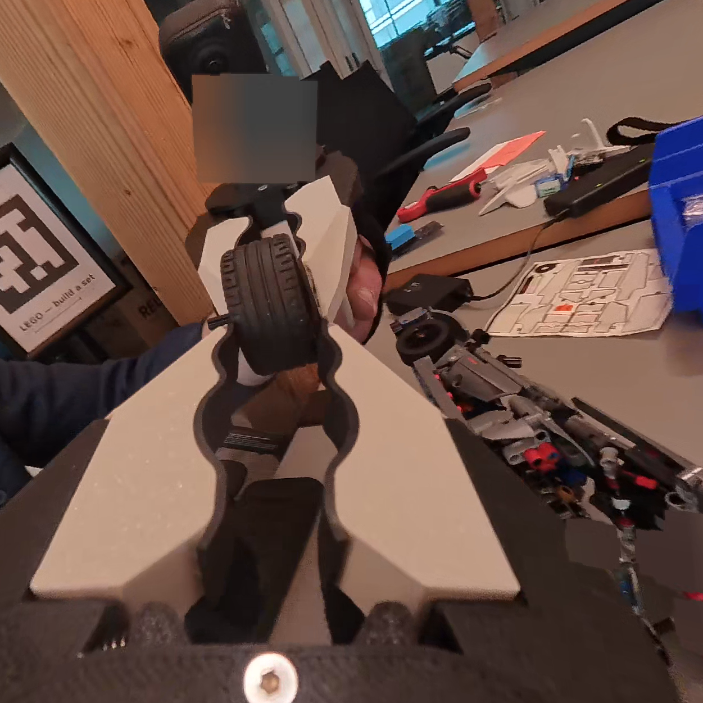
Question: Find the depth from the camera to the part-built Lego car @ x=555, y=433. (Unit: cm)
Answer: 25.2 centimeters

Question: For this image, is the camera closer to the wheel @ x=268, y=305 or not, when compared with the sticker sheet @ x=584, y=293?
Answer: yes

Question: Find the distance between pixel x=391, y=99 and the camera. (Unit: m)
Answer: 2.217 meters

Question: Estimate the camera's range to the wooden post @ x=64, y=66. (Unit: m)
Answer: 0.548 meters

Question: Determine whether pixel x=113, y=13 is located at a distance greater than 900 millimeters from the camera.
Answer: no

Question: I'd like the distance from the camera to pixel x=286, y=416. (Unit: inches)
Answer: 31.6 inches

